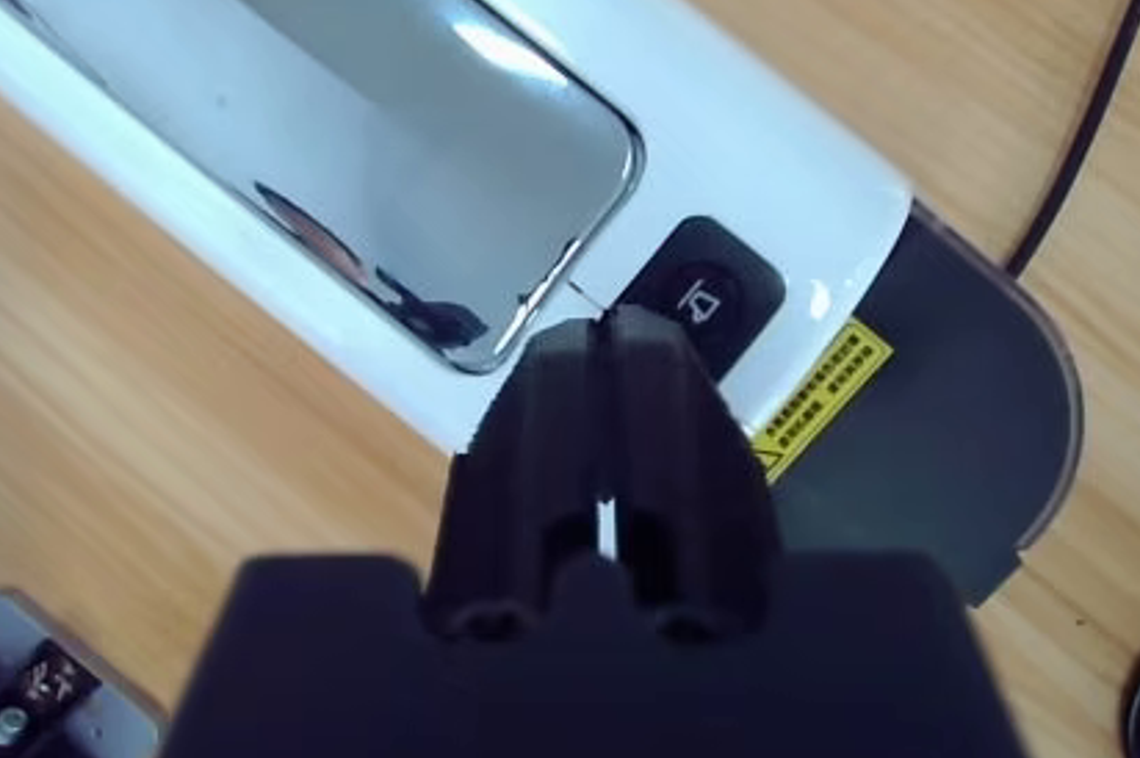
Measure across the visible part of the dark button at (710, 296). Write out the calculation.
Real size ~ 2.1 cm
Opposite edges: (657, 254), (757, 334)
Size in the image = sqrt((757 - 657)**2 + (334 - 254)**2) = 128 px
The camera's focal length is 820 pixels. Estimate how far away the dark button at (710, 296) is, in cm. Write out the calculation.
Depth = focal length * real size / size in the image = 820 * 2.1 / 128 = 13.5 cm
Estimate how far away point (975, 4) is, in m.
0.319
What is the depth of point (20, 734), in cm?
38.0
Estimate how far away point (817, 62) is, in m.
0.329
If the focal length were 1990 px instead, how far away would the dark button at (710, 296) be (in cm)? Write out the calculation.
Depth = focal length * real size / size in the image = 1990 * 2.1 / 128 = 32.6 cm
